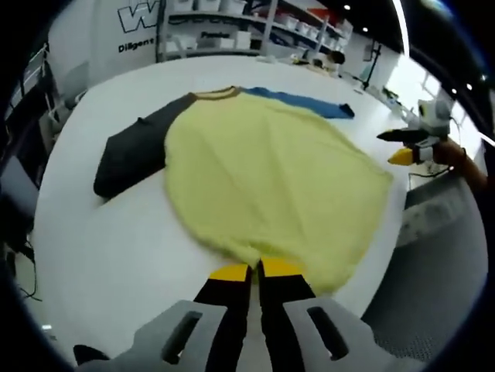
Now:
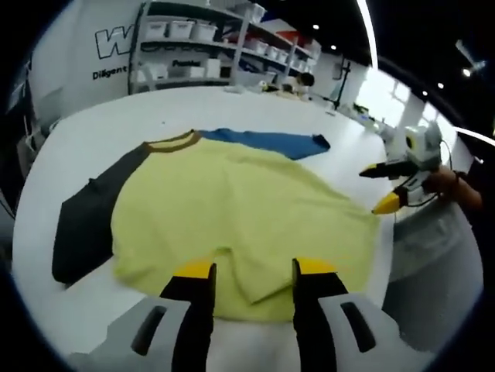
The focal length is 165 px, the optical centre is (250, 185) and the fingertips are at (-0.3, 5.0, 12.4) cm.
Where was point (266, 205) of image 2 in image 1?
[299, 143]
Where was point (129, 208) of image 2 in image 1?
[180, 137]
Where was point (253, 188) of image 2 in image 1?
[288, 130]
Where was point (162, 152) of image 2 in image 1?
[207, 100]
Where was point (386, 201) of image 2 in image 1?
[400, 153]
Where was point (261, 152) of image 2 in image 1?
[294, 107]
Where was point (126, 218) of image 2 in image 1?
[177, 143]
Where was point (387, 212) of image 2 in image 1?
[401, 163]
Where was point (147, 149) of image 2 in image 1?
[193, 98]
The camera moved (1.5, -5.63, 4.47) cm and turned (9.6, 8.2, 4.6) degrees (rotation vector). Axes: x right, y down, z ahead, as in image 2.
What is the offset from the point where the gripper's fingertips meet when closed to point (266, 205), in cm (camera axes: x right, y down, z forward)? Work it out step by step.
Match in image 1: (299, 143)
Lens distortion: too large to triangulate
Estimated depth ~ 23.1 cm
Right of the camera = (x - centre x) * depth / focal length = (266 - 250) * 23.1 / 165 = 2.2 cm
Down from the camera = (y - centre y) * depth / focal length = (205 - 185) * 23.1 / 165 = 2.8 cm
Offset = (right, down, depth) - fingertips = (2.2, 2.8, 23.1) - (-0.3, 5.0, 12.4) = (2.5, -2.2, 10.7) cm
Between the fingers? no
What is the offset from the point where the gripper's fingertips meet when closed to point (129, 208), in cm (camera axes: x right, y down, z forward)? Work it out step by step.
Match in image 1: (180, 137)
Lens distortion: too large to triangulate
Estimated depth ~ 16.1 cm
Right of the camera ~ -14.9 cm
Down from the camera ~ 2.9 cm
Offset = (right, down, depth) - fingertips = (-14.9, 2.9, 16.1) - (-0.3, 5.0, 12.4) = (-14.6, -2.1, 3.7) cm
Between the fingers? no
